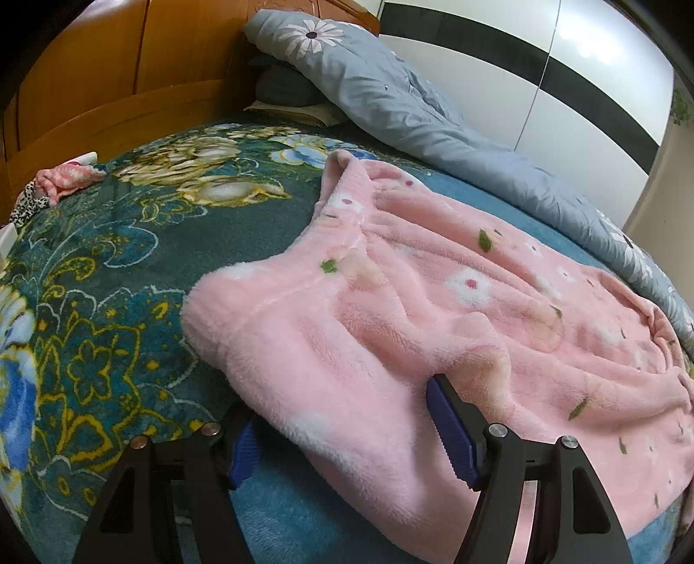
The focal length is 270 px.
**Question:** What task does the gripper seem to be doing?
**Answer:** handling or folding a blanket

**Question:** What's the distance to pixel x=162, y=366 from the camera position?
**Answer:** Somewhere near 4 in.

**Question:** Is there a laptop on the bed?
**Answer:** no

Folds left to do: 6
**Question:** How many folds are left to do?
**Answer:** 6 folds

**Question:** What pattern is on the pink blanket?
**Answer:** white flowers and green leaves

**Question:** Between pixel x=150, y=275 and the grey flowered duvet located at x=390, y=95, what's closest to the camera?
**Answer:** Pretty sure it's pixel x=150, y=275.

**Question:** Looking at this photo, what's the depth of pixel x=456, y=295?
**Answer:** Looks like 6 in.

